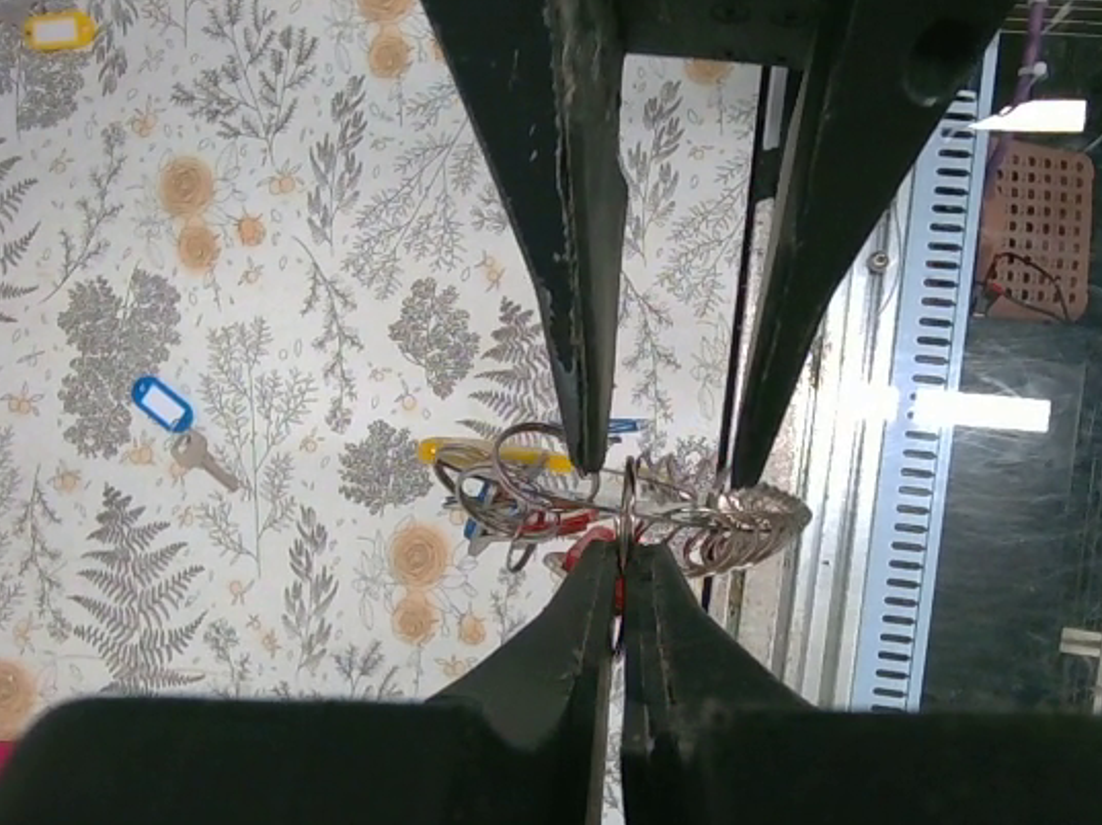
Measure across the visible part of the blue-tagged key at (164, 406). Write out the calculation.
Actual size ≈ 4.7 cm
Endpoints: (136, 383), (189, 426)
Apparent size = √((189 - 136)² + (426 - 383)²) = 68 px
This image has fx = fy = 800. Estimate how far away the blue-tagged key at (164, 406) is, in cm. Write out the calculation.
Depth = focal length × actual size / apparent size = 800 × 4.7 / 68 = 55.3 cm
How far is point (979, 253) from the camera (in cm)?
46.4
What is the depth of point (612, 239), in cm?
13.6
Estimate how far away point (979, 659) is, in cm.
46.7
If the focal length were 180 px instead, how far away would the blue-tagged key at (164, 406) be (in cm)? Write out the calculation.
Depth = focal length × actual size / apparent size = 180 × 4.7 / 68 = 12.4 cm
